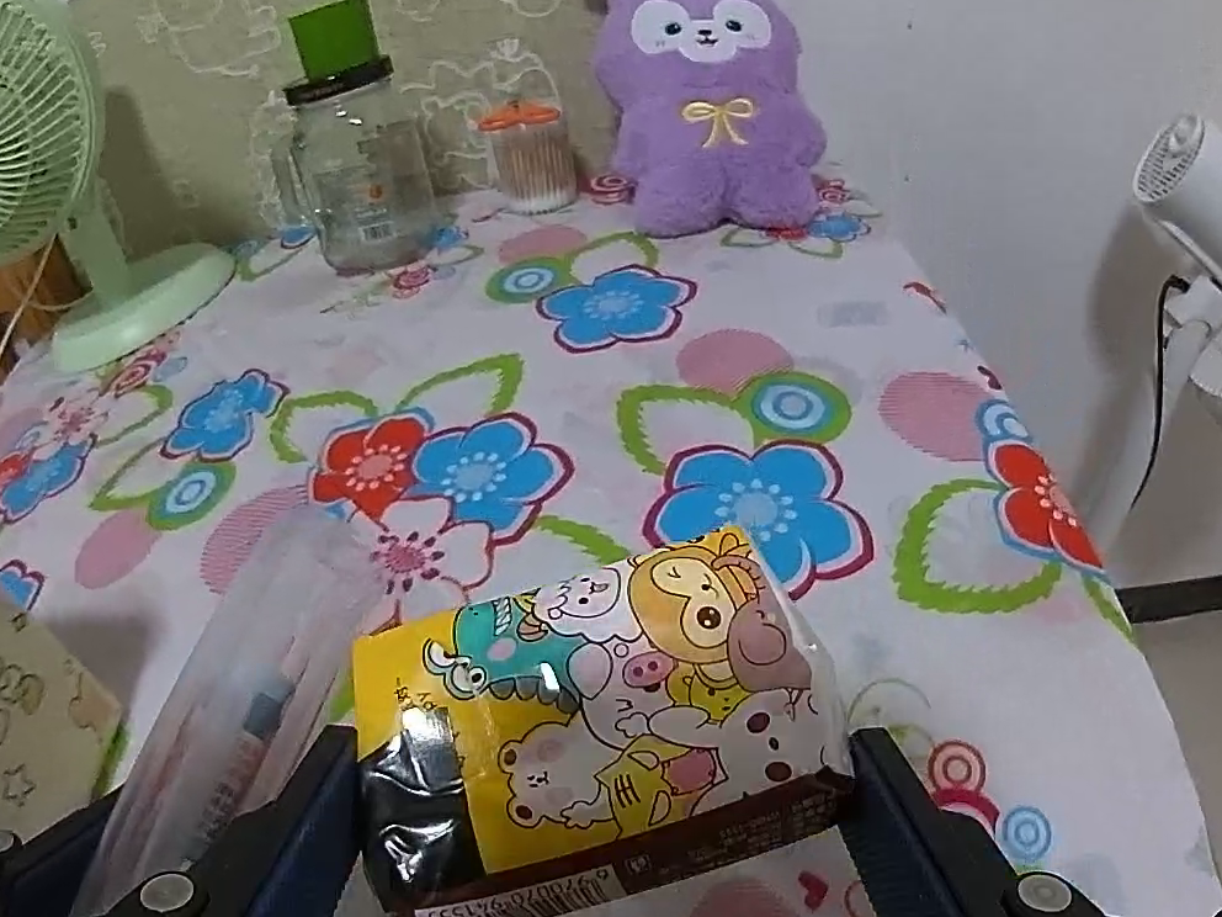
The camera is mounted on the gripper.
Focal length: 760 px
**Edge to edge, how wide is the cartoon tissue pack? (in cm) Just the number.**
5.0

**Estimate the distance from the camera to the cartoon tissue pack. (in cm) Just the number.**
10.7

